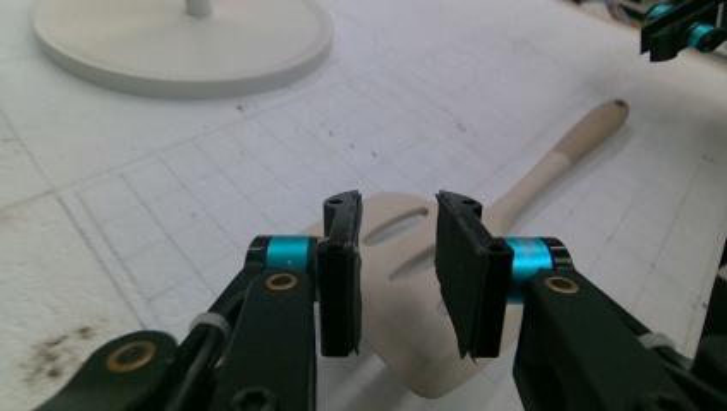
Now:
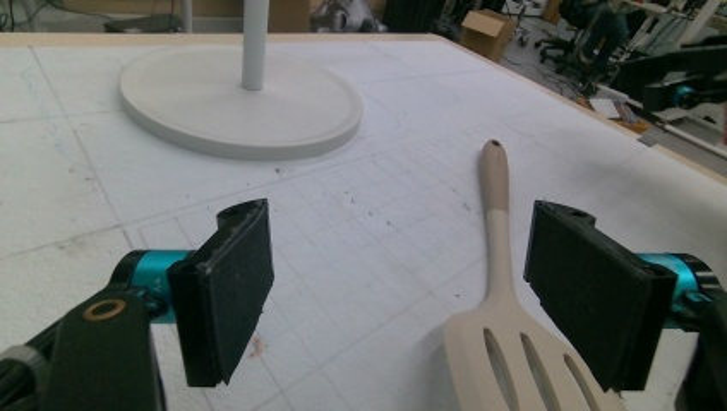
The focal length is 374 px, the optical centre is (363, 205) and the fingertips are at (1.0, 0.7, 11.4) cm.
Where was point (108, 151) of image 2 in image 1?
[30, 105]
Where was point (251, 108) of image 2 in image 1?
[199, 38]
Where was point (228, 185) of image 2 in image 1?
[182, 131]
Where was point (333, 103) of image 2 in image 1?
[297, 24]
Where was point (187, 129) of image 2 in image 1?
[123, 69]
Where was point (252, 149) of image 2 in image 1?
[206, 86]
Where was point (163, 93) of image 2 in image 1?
[90, 29]
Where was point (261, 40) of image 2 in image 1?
out of view
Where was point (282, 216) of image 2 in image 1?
[249, 160]
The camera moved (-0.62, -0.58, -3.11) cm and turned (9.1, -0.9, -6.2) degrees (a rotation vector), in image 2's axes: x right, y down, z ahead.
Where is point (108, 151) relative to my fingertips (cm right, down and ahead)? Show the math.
Same point in image 1: (30, 105)
Lens distortion: small
Corrected for the turn = (30, 105) rotated by (-9.1, 0.9, 6.2) degrees = (61, 134)
Disparity in x = 61 − 108 = -47 px
Pixels from centre = 61 − 363 = -302 px
Depth = (focal length × move right − pixels from centre × move ahead) ÷ disparity = (374 × (-0.62) − (-302) × (-3.11)) ÷ (-47) = (-231.88 − 939.22) ÷ (-47) = -1171.1 ÷ (-47) = 24.9 cm
Right of the camera ≈ -17.2 cm
Down from the camera ≈ -3.6 cm
Offset = (right, down, depth) − fingertips = (-17.2, -3.6, 24.9) − (1.0, 0.7, 11.4) = (-18.2, -4.3, 13.5) cm
Would the fingertips close on that exact spot? no
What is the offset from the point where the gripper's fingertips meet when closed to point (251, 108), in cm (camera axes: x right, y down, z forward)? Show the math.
Same point in image 1: (199, 38)
Lens distortion: small
Corrected for the turn = (199, 38) rotated by (-9.1, 0.9, 6.2) degrees = (230, 91)
Disparity in x = 230 − 251 = -21 px
Pixels from centre = 230 − 363 = -133 px
Depth = (focal length × move right − pixels from centre × move ahead) ÷ disparity = (374 × (-0.62) − (-133) × (-3.11)) ÷ (-21) = (-231.88 − 413.63) ÷ (-21) = -645.51 ÷ (-21) = 30.7 cm
Right of the camera = (x − centre x) × depth ÷ focal length = (251 − 363) × 30.7 ÷ 374 = -9.2 cm
Down from the camera = (y − centre y) × depth ÷ focal length = (108 − 205) × 30.7 ÷ 374 = -8.0 cm
Offset = (right, down, depth) − fingertips = (-9.2, -8.0, 30.7) − (1.0, 0.7, 11.4) = (-10.2, -8.7, 19.3) cm
Would the fingertips close on that exact spot? no
